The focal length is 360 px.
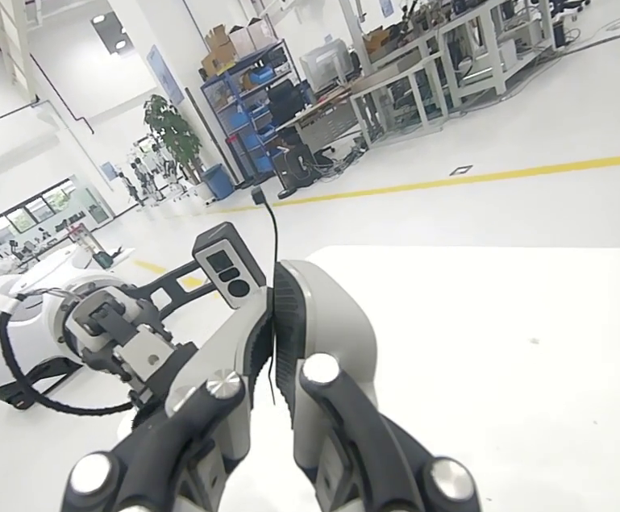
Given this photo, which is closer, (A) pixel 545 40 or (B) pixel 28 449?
(B) pixel 28 449

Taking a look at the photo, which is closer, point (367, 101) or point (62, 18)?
point (367, 101)

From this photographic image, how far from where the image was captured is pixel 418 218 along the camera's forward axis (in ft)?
7.888

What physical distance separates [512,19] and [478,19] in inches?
18.85

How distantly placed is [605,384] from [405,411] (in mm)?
174

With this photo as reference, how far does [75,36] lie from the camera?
5866 mm

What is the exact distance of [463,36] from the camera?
3.859m

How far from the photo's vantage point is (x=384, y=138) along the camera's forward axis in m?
4.304

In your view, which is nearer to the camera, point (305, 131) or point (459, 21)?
point (459, 21)

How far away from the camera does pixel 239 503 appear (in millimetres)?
371

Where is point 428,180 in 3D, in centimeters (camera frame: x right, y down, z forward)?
(84.6, -53.9, 280.7)

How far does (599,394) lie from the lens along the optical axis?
0.337 m

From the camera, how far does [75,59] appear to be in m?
5.893

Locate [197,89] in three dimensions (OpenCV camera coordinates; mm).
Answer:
(-1460, -2075, 4570)

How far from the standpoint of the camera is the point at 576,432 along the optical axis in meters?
0.317

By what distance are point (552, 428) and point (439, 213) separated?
2127mm

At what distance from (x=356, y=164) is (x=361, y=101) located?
2.943 ft
